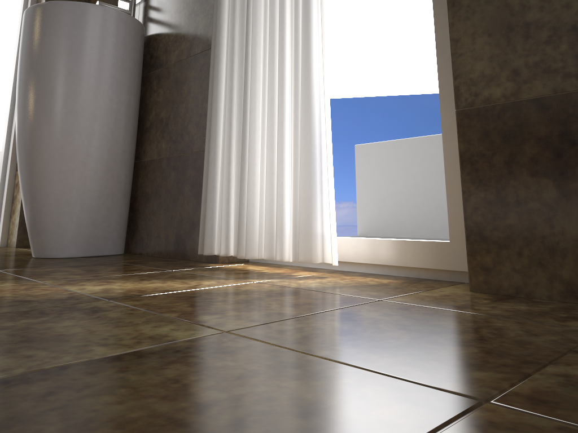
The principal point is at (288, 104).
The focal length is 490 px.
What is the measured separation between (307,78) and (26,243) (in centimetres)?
177

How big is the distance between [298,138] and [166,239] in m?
0.75

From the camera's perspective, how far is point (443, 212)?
12.2 ft

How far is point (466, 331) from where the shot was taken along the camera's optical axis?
61 cm

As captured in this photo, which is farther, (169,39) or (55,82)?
(169,39)

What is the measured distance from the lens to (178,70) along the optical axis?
1.84m

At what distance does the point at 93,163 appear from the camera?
67.7 inches

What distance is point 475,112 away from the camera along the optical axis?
38.6 inches

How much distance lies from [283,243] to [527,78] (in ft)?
2.30

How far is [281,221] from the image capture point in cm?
126

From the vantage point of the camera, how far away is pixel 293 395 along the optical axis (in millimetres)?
395

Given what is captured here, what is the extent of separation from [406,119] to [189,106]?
1438 cm

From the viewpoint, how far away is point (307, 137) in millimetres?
1224

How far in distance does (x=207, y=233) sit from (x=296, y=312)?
2.45 ft

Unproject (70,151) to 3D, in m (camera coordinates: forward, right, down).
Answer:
(1.68, -0.75, 0.16)

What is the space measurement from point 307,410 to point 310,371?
0.31 ft

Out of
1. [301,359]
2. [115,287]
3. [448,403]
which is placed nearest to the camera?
[448,403]

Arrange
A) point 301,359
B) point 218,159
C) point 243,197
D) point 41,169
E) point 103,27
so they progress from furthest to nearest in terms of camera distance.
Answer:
point 103,27 → point 41,169 → point 218,159 → point 243,197 → point 301,359

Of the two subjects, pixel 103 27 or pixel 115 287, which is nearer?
pixel 115 287

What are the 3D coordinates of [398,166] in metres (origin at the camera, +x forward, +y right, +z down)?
(4.07, 0.91, 0.52)

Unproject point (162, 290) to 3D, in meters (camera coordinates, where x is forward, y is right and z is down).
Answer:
(0.95, -0.25, 0.36)

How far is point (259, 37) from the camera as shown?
147 cm

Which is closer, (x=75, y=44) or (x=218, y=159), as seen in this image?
(x=218, y=159)
